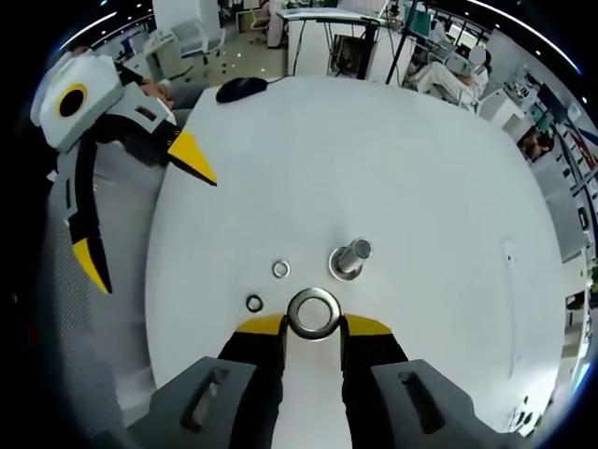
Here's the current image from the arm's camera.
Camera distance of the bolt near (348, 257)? The depth of the bolt near (348, 257) is 0.159 meters.
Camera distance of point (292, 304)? The depth of point (292, 304) is 0.127 meters.
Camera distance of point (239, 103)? The depth of point (239, 103) is 0.311 meters.
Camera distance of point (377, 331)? The depth of point (377, 331) is 0.079 meters.
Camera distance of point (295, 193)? The depth of point (295, 193) is 0.236 meters.
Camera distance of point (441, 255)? The depth of point (441, 255) is 0.214 meters.
